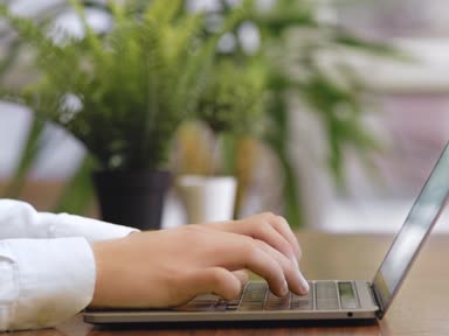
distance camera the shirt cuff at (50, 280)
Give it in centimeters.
99.6cm
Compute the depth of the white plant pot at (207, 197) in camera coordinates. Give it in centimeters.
175.5cm
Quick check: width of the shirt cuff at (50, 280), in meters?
0.073m
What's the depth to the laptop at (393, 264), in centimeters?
105.5cm
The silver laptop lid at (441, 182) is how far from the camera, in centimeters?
101.7cm
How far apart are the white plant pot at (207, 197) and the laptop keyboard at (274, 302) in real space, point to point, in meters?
0.730m
